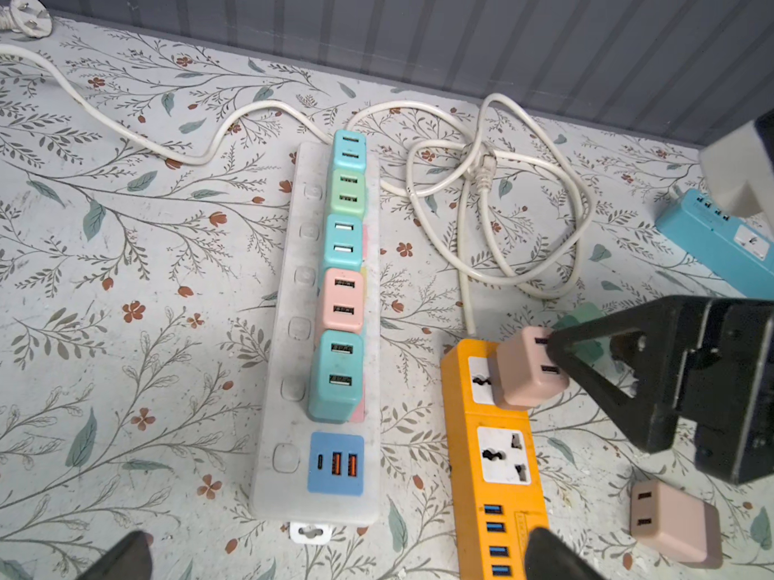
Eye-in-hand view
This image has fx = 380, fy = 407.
Must the end effector translate rightward to align with the orange power strip located at <499, 516>? (Y/N)
=> Y.
Must the end effector translate rightward to align with the white power strip located at <299, 373>? (Y/N)
=> N.
How far forward is the orange power strip located at <499, 516>, measured from the fingertips along where the gripper points?
=> About 10.0 centimetres.
Moving forward 30 centimetres along where it's aimed, does the hand stay short of the white power strip located at <299, 373>? (Y/N)
=> N.
